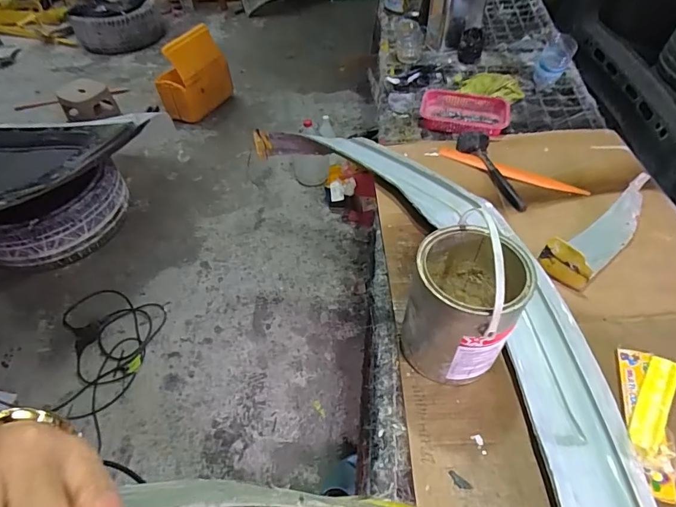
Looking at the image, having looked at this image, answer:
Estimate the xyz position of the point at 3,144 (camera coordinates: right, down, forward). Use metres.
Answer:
(-1.533, -0.500, 2.002)

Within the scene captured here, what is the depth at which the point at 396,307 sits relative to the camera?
0.794m

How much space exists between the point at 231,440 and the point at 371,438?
0.862 meters

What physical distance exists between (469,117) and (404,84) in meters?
0.244

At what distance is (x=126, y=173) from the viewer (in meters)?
2.169

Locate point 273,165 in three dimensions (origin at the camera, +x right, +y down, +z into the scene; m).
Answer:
(-0.324, -0.440, 2.177)

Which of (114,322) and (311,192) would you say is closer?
(114,322)

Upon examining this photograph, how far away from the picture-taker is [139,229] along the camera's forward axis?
6.468 ft

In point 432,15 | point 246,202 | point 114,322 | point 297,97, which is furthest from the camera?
point 297,97

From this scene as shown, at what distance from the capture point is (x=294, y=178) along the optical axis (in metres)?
2.157

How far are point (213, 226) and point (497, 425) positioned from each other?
1595mm

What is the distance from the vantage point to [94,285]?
183.2cm

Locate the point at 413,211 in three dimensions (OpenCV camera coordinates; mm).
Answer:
(166, -93, 948)

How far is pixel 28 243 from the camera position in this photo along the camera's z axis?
171.1cm

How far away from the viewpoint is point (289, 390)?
4.795ft

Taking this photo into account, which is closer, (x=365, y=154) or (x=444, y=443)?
(x=444, y=443)

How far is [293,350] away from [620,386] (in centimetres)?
108.0

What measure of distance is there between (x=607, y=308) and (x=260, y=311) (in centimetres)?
119.0

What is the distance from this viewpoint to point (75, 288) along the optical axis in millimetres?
1838

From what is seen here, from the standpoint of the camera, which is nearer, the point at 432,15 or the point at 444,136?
the point at 444,136

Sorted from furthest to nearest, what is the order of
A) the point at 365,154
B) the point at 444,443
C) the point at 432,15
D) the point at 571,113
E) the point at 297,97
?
1. the point at 297,97
2. the point at 432,15
3. the point at 571,113
4. the point at 365,154
5. the point at 444,443

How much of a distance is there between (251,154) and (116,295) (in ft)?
3.206

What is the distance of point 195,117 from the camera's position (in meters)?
2.495
